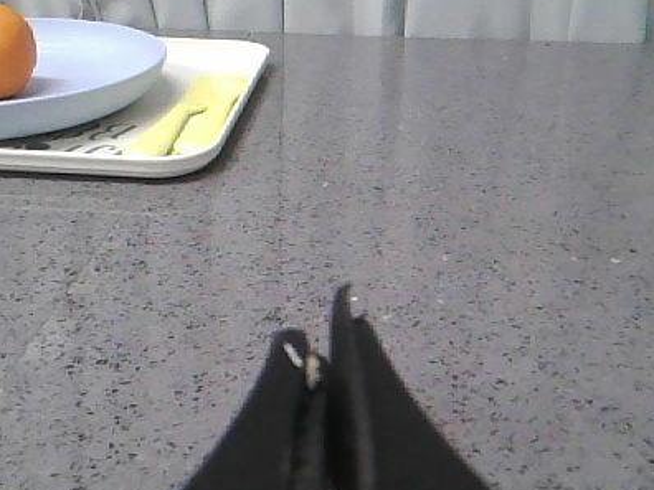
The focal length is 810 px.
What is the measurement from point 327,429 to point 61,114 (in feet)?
1.295

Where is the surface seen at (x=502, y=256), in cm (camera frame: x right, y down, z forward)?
(7.6, 0.5, 35.8)

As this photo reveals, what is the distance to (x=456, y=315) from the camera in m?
0.315

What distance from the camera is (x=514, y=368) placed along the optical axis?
0.287 m

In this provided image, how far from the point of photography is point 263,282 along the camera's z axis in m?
0.332

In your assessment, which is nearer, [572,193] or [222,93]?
[572,193]

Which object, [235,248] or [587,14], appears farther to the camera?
[587,14]

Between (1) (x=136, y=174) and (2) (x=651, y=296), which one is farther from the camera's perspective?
(1) (x=136, y=174)

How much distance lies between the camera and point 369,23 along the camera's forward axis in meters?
0.723

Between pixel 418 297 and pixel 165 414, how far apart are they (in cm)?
11.3

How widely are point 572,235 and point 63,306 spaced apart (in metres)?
0.225

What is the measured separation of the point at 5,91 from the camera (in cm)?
49.6

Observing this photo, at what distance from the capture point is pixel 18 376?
27.6 cm

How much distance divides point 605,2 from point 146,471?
598 millimetres

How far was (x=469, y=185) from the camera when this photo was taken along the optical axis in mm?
426

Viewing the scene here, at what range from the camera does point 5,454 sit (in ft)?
0.800

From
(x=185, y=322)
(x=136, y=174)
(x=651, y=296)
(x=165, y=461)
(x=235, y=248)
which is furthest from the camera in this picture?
(x=136, y=174)

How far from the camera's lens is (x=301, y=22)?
726 mm

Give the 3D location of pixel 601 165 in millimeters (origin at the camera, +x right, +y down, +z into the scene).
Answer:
(152, -44, 453)

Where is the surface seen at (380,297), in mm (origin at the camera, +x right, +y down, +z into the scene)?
(21, 21, 325)

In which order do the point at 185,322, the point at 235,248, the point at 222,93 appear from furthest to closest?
the point at 222,93
the point at 235,248
the point at 185,322

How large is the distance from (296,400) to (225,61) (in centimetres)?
56.7
